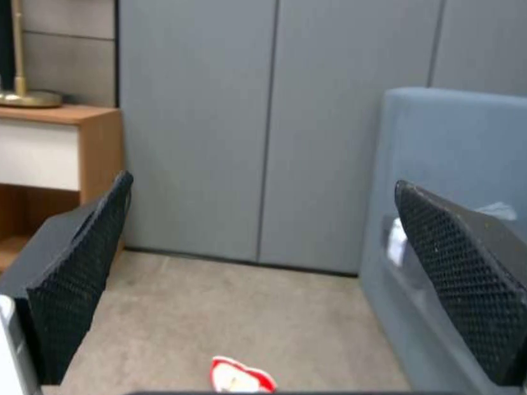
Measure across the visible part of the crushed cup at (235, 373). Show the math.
Actual span ≈ 14.2 cm
Endpoints: (209, 373), (270, 375)
Span in the image = √((270 − 209)² + (375 − 373)²) = 61 px
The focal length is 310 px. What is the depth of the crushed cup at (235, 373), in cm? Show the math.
Distance from the camera = focal length × actual span / span in the image = 310 × 14.2 / 61 = 72.2 cm
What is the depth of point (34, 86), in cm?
113.7
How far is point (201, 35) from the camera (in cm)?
109.8
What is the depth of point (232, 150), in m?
1.171
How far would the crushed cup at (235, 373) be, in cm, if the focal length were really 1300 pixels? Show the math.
Distance from the camera = focal length × actual span / span in the image = 1300 × 14.2 / 61 = 302.6 cm
